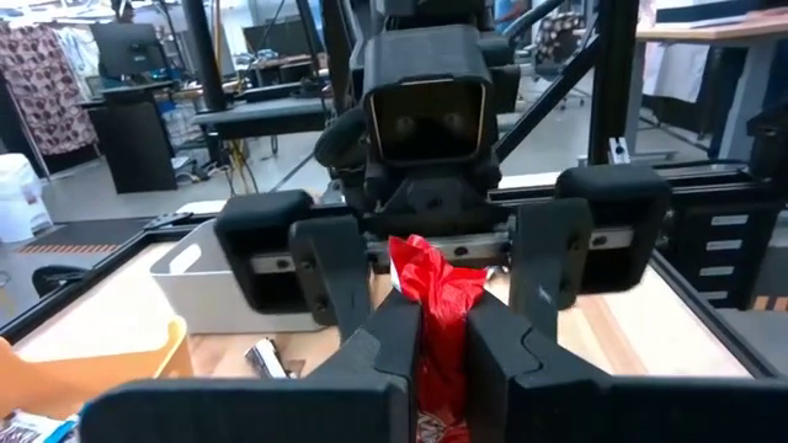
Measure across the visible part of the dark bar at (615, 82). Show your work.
Physical span ≈ 4.5 cm
Edge pixels: (594, 80), (629, 84)
Span in the image = √((629 - 594)² + (84 - 80)²) = 35 px
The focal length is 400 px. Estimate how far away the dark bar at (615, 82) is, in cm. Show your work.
Distance = focal length · physical span / span in the image = 400 · 4.5 / 35 = 51.4 cm
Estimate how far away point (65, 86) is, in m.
4.459
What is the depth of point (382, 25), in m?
0.200
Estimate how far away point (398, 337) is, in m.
0.071
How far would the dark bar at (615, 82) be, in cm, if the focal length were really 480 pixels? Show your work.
Distance = focal length · physical span / span in the image = 480 · 4.5 / 35 = 61.7 cm
